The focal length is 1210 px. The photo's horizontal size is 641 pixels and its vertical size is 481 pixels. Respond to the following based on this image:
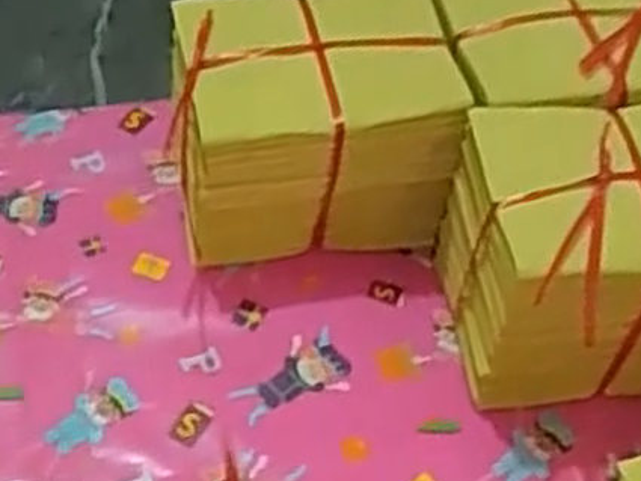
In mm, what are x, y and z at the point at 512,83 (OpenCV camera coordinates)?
(109, -90, 708)

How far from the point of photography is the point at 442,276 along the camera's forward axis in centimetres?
77.1

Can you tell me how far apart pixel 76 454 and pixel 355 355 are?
177 mm

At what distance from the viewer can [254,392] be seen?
0.70 meters

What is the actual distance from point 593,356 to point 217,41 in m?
0.28

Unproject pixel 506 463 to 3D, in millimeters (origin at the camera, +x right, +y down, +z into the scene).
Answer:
(105, 127, 692)

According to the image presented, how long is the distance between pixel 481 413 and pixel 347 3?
257 mm

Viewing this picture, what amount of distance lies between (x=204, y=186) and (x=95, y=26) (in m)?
1.21

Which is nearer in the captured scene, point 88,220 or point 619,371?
point 619,371

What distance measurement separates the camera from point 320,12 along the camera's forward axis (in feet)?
2.39

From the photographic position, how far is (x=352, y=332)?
738 millimetres

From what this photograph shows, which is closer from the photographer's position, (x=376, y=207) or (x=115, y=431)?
(x=115, y=431)

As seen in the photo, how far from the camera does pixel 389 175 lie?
730mm

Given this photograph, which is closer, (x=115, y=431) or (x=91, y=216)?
(x=115, y=431)

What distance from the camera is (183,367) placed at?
0.71 m

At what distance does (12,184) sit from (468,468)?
1.134ft

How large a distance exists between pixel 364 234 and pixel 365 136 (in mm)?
89

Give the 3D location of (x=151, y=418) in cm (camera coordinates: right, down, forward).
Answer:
(-9.8, 10.3, 69.1)

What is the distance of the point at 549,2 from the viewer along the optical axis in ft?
2.41

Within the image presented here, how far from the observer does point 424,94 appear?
69.5 centimetres

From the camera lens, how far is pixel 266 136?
2.223 ft
